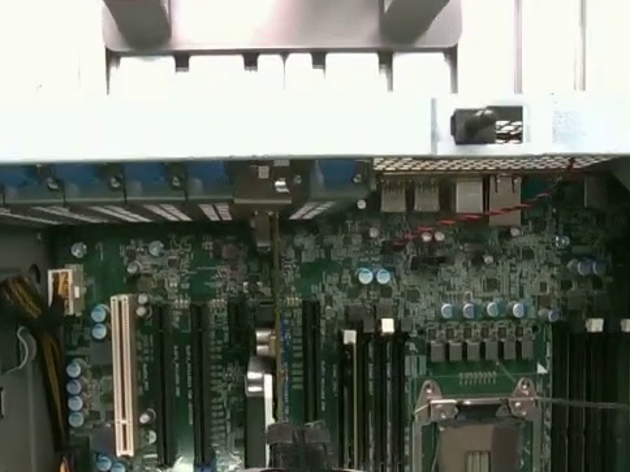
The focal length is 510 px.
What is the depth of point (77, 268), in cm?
27.2
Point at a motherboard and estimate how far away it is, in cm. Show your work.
Location: (372, 328)
Endpoints: (65, 339), (551, 347)
Size in the image = sqrt((551 - 65)^2 + (347 - 339)^2) = 486 px
Physical size ≈ 27.4 cm
Distance from the camera = focal length * physical size / size in the image = 510 * 27.4 / 486 = 28.8 cm
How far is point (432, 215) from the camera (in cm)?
28.0
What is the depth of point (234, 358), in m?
0.284
